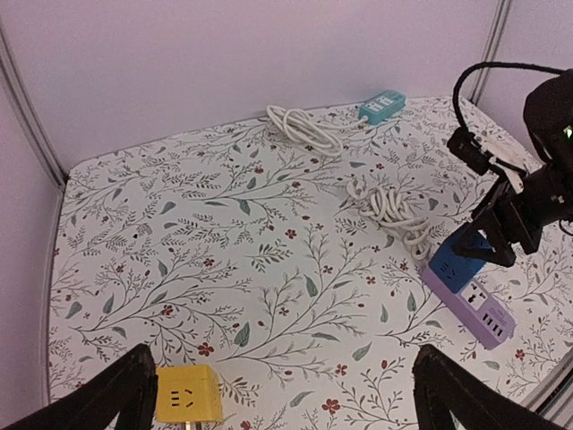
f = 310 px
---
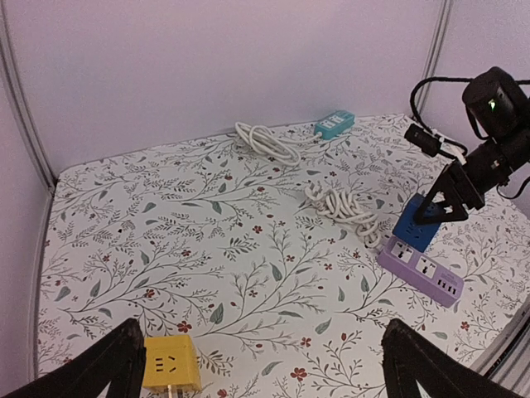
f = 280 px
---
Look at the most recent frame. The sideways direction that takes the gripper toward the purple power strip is right.
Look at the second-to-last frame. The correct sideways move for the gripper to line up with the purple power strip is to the right.
